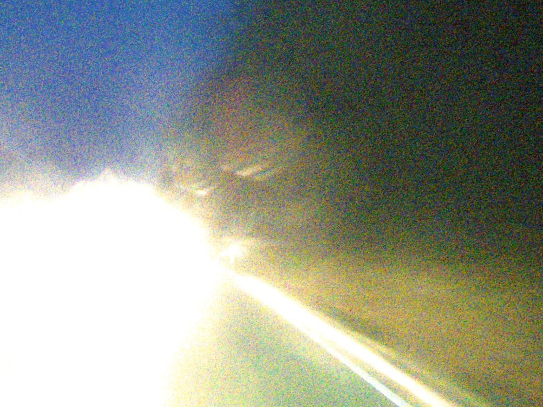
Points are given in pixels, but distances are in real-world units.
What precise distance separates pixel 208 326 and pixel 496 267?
549 cm

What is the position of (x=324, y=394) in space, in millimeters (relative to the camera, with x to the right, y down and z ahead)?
(523, 1823, 8758)

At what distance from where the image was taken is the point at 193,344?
12534 mm

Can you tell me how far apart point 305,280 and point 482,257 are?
947 centimetres

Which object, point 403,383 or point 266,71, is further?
point 266,71

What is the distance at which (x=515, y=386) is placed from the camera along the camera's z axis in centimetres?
942

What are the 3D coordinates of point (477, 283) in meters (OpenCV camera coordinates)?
(3.70, 1.39, 16.02)

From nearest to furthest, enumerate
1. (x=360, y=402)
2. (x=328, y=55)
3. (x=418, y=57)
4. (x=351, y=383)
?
(x=360, y=402)
(x=351, y=383)
(x=418, y=57)
(x=328, y=55)

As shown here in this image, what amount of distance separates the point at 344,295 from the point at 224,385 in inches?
495

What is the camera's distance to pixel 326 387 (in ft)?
30.0

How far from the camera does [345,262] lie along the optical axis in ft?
85.5

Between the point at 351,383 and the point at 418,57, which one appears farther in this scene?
the point at 418,57

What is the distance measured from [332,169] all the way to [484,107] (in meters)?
18.8

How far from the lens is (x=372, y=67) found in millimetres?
26926

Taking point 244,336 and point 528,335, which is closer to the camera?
point 528,335

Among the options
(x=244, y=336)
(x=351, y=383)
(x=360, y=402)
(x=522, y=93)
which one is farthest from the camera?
(x=522, y=93)

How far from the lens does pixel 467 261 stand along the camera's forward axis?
1768 centimetres

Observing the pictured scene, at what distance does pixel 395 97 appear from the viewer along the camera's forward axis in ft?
88.7

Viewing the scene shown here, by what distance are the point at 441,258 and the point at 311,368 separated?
9.95 metres

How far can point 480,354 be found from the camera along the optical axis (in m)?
11.5

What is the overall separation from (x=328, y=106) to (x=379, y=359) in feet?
89.2

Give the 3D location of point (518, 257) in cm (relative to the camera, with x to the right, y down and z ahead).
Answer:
(458, 96, 1656)

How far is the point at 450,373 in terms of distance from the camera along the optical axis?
9988 millimetres
